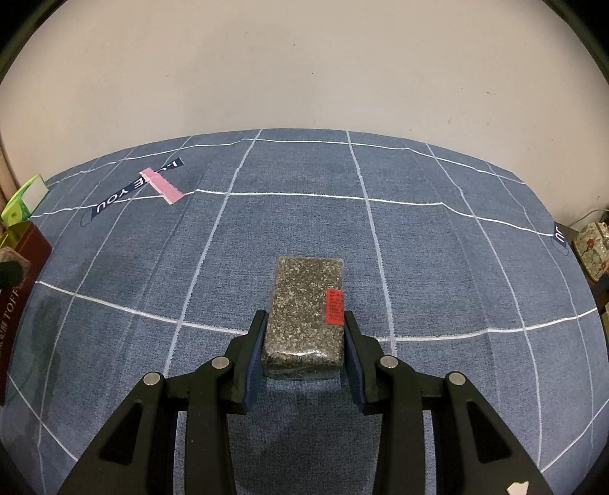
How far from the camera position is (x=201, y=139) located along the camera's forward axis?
29.8cm

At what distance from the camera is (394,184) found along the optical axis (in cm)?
21.5

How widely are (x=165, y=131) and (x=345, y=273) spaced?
0.38 meters

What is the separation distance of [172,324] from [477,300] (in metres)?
0.20

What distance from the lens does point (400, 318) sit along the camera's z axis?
0.13m

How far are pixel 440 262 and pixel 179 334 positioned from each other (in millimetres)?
184

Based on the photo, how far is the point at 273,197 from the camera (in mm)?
198

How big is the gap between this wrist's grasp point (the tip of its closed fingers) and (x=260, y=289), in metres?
0.03

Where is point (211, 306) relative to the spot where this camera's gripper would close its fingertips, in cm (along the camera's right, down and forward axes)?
(-5.7, -0.8, 0.3)

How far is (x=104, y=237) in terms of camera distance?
6.77 inches

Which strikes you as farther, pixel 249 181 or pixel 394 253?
pixel 249 181

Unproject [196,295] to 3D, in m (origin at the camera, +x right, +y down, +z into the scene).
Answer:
(-0.068, 0.023, 0.137)

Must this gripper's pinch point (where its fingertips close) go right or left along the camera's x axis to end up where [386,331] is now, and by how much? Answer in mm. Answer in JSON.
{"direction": "right", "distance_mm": 46}

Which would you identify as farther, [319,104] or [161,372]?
[319,104]

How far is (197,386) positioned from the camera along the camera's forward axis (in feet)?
0.20

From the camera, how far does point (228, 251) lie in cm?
16.0

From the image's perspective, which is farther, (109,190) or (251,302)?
(109,190)

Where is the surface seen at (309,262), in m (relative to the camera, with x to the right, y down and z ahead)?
(0.003, 0.002, 0.121)

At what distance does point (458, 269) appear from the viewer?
0.15 meters

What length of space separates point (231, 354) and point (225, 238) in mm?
104

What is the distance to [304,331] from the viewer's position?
0.10 m

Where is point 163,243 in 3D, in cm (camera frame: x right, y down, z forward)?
(-11.3, -1.2, 16.5)

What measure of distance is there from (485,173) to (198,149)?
16.54 inches

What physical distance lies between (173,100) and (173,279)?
315mm

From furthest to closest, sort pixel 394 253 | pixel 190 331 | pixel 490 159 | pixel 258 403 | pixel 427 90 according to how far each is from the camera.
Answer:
pixel 490 159 > pixel 427 90 > pixel 394 253 > pixel 190 331 > pixel 258 403

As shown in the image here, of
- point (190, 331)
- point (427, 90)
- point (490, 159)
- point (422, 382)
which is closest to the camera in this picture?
point (422, 382)

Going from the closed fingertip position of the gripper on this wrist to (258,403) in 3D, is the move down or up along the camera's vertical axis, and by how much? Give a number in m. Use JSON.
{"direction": "down", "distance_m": 0.035}
